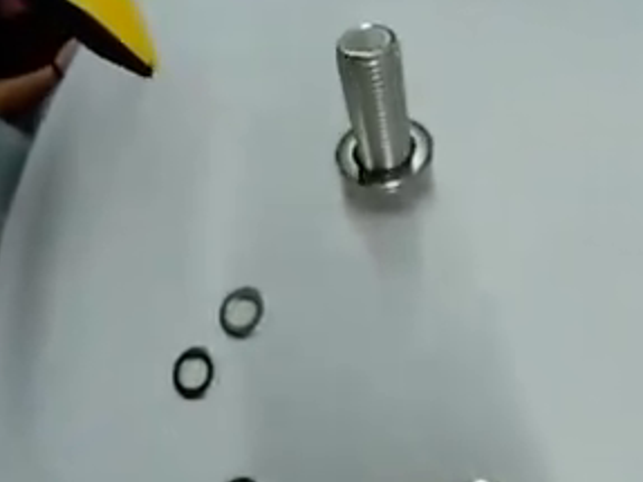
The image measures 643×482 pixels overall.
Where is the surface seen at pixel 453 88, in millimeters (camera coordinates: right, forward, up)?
(58, 209, 73)

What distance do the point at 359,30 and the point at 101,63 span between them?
27.2cm

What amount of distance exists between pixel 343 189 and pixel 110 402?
126mm

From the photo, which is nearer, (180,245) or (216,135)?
(180,245)

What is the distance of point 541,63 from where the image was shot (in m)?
0.208

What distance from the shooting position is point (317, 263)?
17.5cm

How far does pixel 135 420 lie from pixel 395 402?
99mm

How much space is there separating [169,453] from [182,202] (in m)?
0.108

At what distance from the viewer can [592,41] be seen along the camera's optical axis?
8.37 inches

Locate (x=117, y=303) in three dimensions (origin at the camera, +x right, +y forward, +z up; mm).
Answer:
(-90, 192, -23)

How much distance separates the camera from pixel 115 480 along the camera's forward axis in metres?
0.151

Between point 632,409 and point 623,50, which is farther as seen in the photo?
point 623,50

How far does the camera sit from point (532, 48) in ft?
0.710

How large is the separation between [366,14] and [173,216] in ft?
0.524

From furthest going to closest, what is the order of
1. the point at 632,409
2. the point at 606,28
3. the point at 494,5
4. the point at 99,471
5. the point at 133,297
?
the point at 494,5 → the point at 606,28 → the point at 133,297 → the point at 99,471 → the point at 632,409

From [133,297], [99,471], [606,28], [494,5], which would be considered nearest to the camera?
[99,471]

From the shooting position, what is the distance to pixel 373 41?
131 millimetres

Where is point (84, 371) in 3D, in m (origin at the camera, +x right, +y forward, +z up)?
(-0.105, 0.179, -0.049)

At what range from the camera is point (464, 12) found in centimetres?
24.4

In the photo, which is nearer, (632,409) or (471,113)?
(632,409)

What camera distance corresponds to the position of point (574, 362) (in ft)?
0.429

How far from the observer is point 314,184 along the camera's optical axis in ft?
0.640

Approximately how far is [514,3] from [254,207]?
0.632 feet
